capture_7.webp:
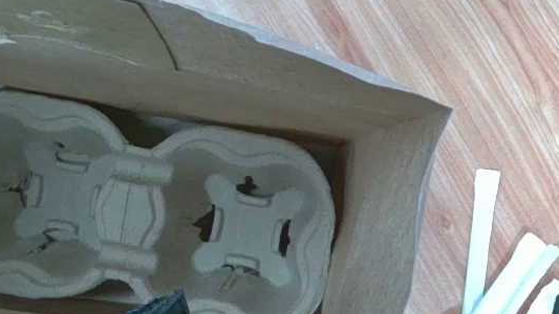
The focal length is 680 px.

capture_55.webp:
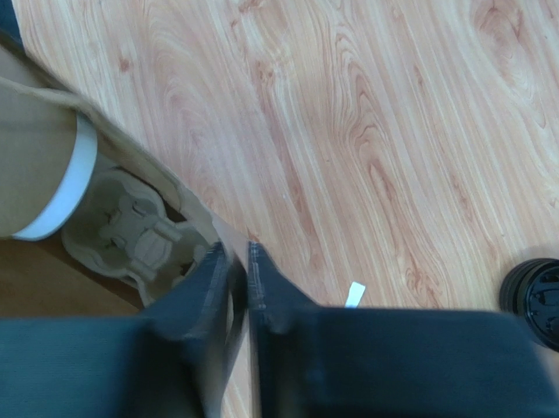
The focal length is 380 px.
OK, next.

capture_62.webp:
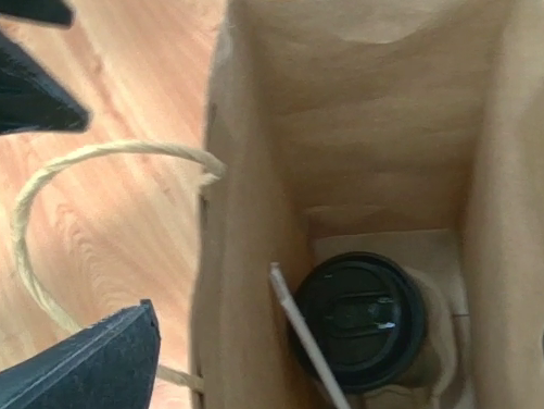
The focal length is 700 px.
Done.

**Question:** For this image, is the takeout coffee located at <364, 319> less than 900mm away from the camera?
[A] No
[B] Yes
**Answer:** [B] Yes

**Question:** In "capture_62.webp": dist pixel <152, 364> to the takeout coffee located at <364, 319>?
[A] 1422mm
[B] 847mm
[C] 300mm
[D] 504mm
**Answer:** [C] 300mm

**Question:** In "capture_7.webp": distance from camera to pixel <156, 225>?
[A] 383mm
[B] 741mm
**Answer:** [A] 383mm

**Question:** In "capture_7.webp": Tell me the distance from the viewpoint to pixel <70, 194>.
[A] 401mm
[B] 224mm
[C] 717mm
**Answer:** [A] 401mm

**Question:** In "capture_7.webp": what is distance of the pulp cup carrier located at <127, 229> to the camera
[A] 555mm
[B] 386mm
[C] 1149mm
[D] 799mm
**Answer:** [B] 386mm

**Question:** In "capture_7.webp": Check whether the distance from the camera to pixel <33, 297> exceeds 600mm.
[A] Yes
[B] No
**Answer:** [B] No

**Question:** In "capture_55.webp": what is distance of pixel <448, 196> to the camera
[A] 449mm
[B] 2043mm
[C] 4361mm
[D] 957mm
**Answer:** [A] 449mm

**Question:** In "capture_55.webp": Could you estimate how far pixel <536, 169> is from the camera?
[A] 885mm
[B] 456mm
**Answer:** [B] 456mm

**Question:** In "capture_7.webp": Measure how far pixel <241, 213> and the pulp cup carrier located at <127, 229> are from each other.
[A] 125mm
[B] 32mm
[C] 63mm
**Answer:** [C] 63mm

